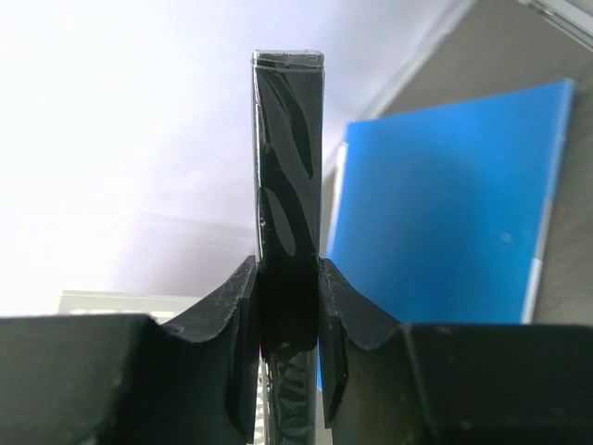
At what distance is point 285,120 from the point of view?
108 millimetres

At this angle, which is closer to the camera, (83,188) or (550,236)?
(550,236)

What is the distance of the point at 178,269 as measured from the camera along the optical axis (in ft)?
2.080

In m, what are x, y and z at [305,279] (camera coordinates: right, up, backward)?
(0.002, -0.019, -0.122)

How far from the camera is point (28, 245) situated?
1.639 ft

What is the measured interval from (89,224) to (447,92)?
477mm

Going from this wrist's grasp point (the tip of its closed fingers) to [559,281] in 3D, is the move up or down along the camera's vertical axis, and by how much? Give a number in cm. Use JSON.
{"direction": "down", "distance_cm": 2.3}

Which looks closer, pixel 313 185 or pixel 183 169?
pixel 313 185

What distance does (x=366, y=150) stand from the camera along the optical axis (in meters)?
0.416

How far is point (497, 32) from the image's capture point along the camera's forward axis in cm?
31.8

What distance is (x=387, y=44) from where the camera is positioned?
1.303 feet

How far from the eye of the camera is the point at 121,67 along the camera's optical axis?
34.7 centimetres

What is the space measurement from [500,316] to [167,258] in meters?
0.497

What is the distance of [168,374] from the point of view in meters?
0.047

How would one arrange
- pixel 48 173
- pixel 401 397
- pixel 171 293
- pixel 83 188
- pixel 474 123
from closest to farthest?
pixel 401 397 → pixel 474 123 → pixel 48 173 → pixel 83 188 → pixel 171 293

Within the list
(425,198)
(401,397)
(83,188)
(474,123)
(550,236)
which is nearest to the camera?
(401,397)

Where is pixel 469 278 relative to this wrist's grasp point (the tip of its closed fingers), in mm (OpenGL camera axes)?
(141, -27, -141)

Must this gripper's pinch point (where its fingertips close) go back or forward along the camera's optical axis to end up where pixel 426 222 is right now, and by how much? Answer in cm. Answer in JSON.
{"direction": "forward", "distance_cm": 18.3}

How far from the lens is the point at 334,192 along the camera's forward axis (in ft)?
1.529

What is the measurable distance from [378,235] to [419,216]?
0.053 metres

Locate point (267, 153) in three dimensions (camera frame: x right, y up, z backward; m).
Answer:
(-0.009, 0.021, -0.111)

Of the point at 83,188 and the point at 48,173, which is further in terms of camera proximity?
the point at 83,188

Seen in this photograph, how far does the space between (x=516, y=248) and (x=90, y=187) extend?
18.22 inches

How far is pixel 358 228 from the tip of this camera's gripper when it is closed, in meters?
0.269

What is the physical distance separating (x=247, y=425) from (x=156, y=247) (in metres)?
0.519

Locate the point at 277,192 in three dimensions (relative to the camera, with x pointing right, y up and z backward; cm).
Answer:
(-0.6, 0.9, -11.4)

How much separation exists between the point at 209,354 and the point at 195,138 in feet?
1.344
